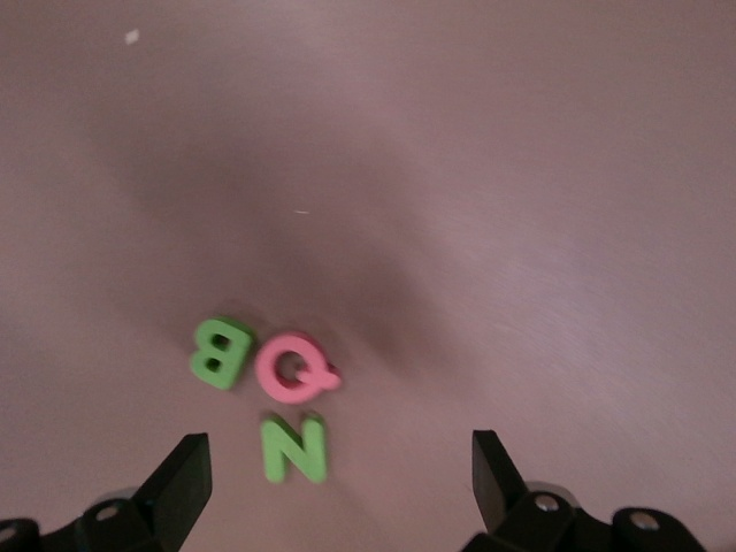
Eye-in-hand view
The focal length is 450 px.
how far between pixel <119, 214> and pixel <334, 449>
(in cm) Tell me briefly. 15.3 cm
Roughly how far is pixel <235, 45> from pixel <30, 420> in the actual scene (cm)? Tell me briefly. Looks like 21.4 cm.
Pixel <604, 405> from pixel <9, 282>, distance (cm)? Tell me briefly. Roughly 29.4 cm.
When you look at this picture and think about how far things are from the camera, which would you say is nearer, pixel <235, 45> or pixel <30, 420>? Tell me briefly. That would be pixel <235, 45>.
